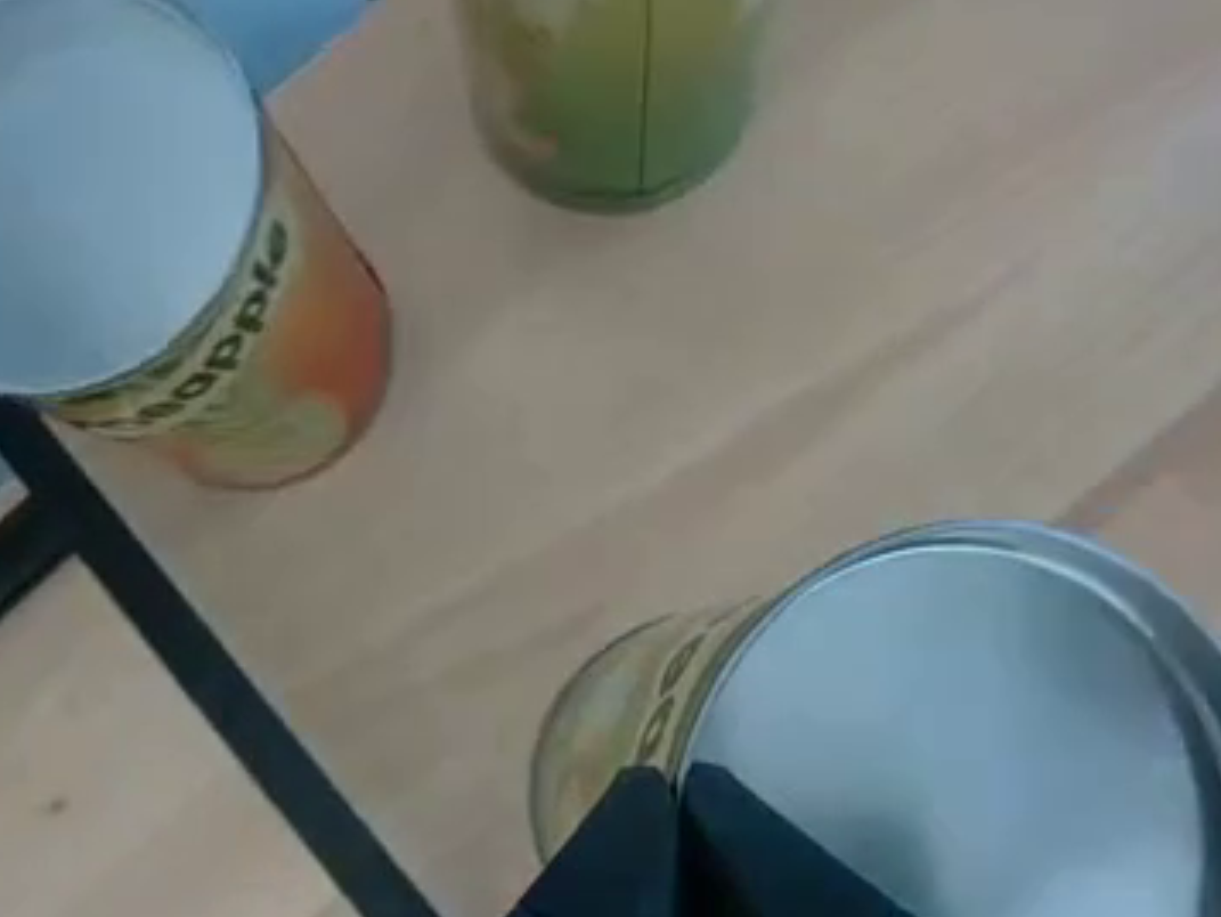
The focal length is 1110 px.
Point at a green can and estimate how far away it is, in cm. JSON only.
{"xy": [607, 73], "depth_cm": 20.3}
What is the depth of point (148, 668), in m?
0.409
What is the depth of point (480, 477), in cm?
25.7
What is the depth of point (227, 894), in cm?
40.5
